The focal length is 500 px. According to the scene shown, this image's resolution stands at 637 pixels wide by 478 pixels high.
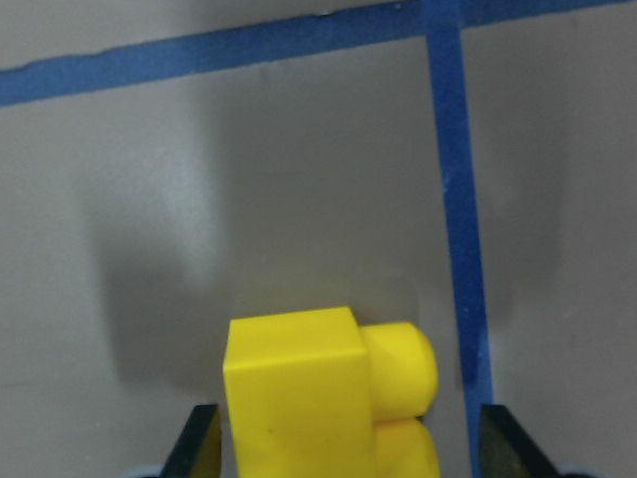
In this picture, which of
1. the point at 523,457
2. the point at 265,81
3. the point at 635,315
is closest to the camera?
the point at 523,457

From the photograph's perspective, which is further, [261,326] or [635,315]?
[635,315]

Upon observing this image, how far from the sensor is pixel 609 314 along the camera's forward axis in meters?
0.17

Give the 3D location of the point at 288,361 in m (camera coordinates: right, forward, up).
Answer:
(-0.008, 0.129, -0.032)

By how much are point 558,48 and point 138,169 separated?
0.13m

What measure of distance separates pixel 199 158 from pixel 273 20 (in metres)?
0.04

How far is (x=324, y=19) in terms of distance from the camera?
0.454 feet

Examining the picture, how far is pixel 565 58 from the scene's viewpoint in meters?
0.15

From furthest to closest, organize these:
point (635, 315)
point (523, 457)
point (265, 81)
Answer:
point (635, 315), point (265, 81), point (523, 457)

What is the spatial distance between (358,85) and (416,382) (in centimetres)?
8.6

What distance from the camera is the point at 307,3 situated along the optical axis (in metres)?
0.14

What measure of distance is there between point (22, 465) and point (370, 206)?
141 millimetres

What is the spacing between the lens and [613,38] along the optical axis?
14.7 centimetres

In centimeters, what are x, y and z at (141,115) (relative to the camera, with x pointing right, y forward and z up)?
(-5.0, 14.0, 3.5)

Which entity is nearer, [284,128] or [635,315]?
[284,128]

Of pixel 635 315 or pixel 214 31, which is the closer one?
pixel 214 31

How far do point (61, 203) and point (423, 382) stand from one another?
116mm

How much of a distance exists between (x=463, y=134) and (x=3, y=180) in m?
0.13

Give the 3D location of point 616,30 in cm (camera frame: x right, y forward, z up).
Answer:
(8.7, 14.6, 6.1)

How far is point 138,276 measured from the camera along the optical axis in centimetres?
15.1

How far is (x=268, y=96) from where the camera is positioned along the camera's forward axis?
0.14m

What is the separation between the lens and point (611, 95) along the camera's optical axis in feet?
0.49

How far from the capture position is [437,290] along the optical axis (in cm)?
16.0
